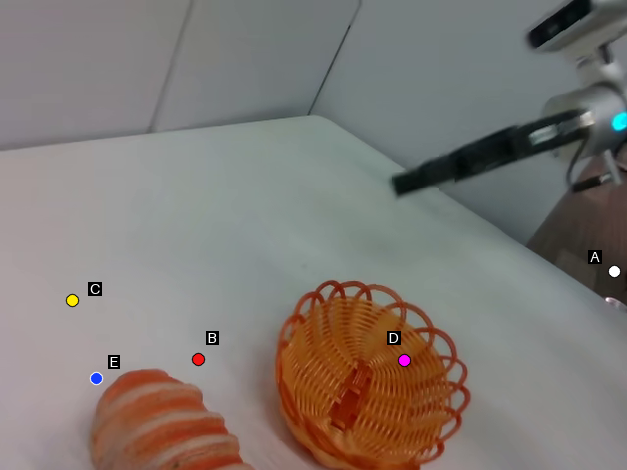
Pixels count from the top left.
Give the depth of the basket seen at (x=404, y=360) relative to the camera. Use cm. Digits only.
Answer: 42.8
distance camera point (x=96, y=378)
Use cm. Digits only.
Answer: 33.4
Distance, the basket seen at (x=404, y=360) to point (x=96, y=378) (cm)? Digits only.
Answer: 20.9
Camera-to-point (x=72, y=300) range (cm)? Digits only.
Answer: 37.5
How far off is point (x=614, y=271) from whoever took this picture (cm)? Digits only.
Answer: 252.8
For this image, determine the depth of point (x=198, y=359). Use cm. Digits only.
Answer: 37.9
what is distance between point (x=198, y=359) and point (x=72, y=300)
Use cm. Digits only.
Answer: 8.6
